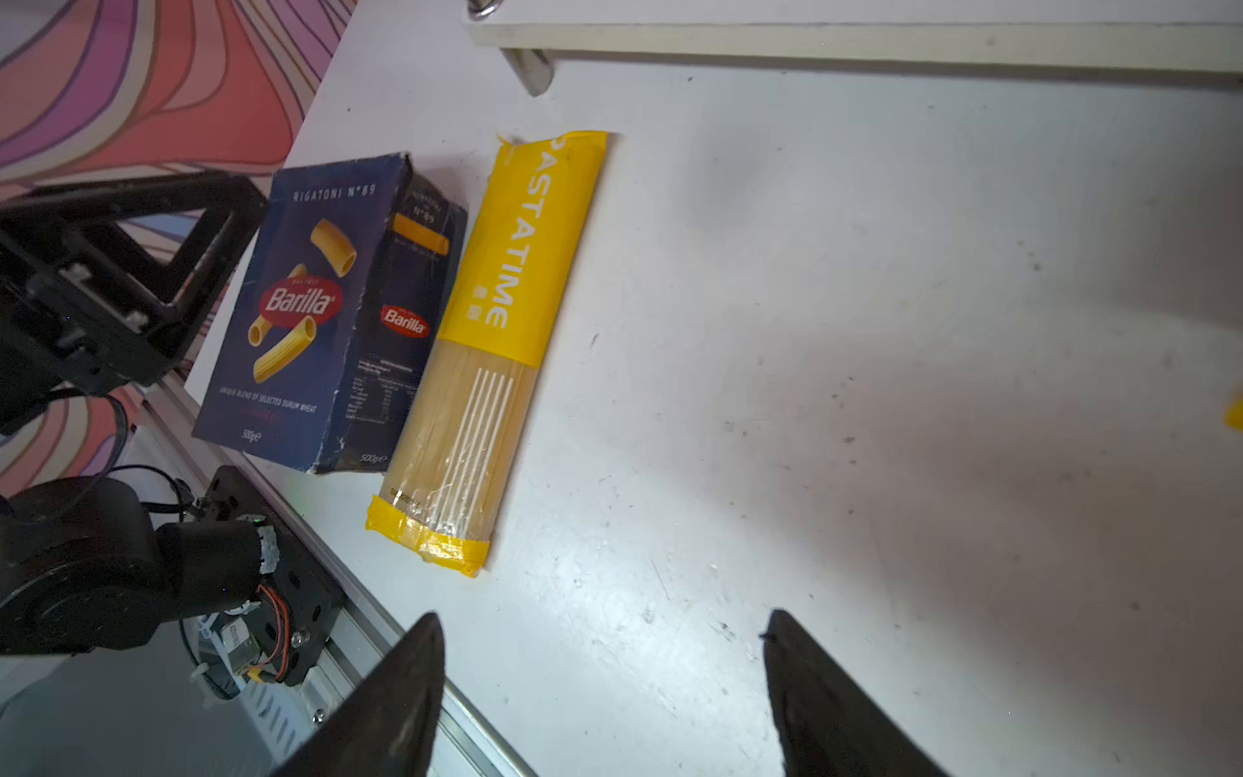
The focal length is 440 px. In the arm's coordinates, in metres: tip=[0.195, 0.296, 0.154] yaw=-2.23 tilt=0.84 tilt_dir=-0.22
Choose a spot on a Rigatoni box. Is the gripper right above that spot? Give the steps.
Rigatoni box: at (303, 316)
Spot straight below the gripper: (712, 566)
Gap right in the image ≈ -0.240 m
Gap up in the image ≈ 0.145 m
Image right, in the arm's axes = (cos(yaw), sin(yaw)) = (cos(-2.23), sin(-2.23)) = (-0.612, -0.790)
Image up, in the arm's axes = (-sin(yaw), cos(yaw)) = (0.790, -0.612)
Move = gap right × image right + gap up × image up = -0.240 × (-0.612, -0.790) + 0.145 × (0.790, -0.612) = (0.261, 0.101) m
Goal = tip + move = (0.195, 0.296) + (0.261, 0.101) = (0.456, 0.397) m
Distance to move = √(0.261² + 0.101²) = 0.280 m
Lined up (within 0.02 m)? 0.280 ≥ 0.02, so no
